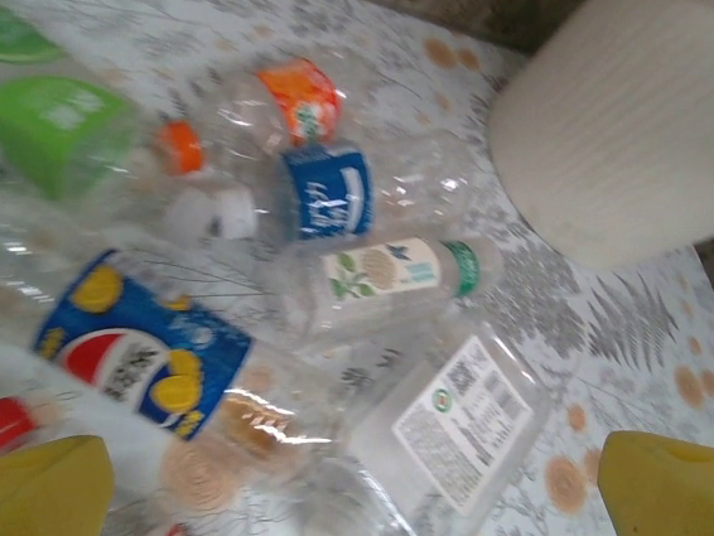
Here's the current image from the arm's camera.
Input: closer to camera: the orange-labelled bottle near <297, 100> or the green-labelled bottle near <57, 131>?
Output: green-labelled bottle
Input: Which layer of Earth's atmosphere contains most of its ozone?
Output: The stratosphere
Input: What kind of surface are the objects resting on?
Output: They are on a pale surface printed with grey plants and orange-brown spots.
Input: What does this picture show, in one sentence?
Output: Several clear plastic bottles and a labelled clear plastic container lie near a pale rounded object, with two yellow gripper fingers at the lower edges.
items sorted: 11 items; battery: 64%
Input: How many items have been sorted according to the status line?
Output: 11 items have been sorted.
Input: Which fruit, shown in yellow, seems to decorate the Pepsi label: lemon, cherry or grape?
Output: Lemon
